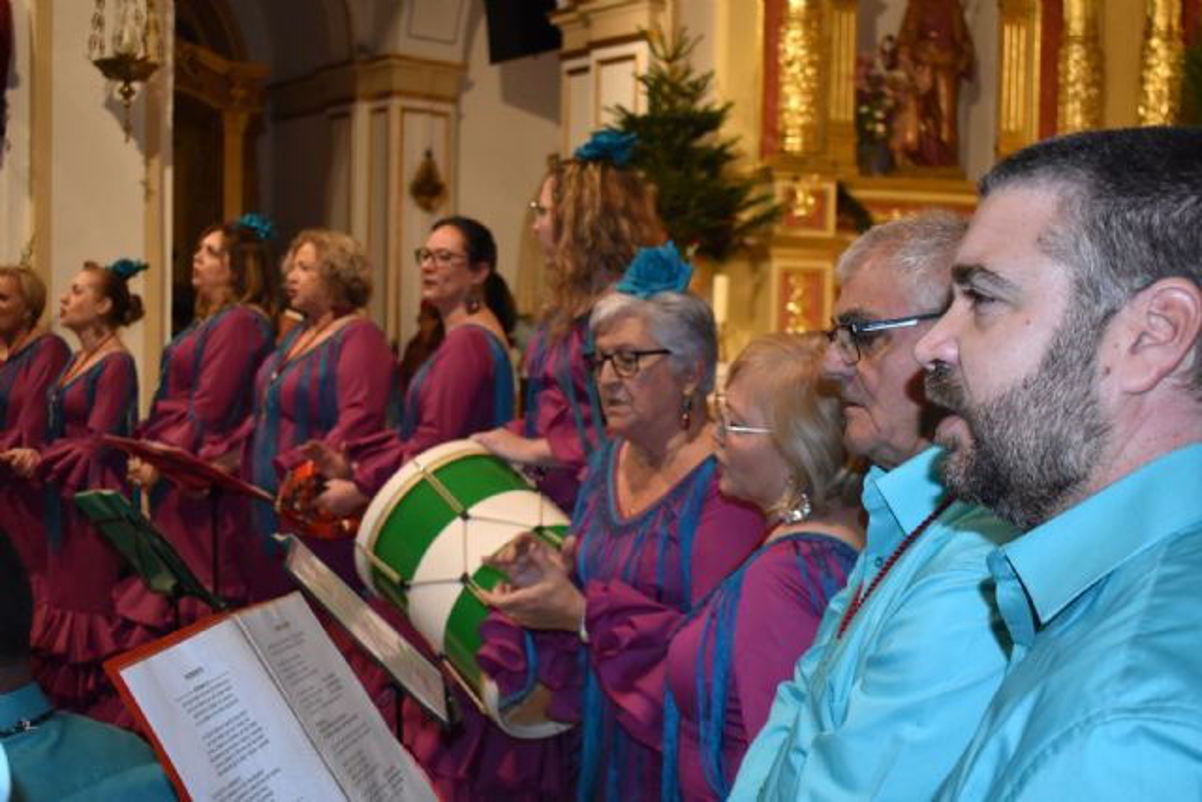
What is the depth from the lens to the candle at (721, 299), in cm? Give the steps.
Edge pixels: (721, 272), (720, 325)
Actual span across the view ~ 29.6 cm
Span in the image = sqrt((721 - 720)**2 + (325 - 272)**2) = 53 px
Focal length ~ 1540 px
Distance = focal length * actual span / span in the image = 1540 * 29.6 / 53 = 860.1 cm
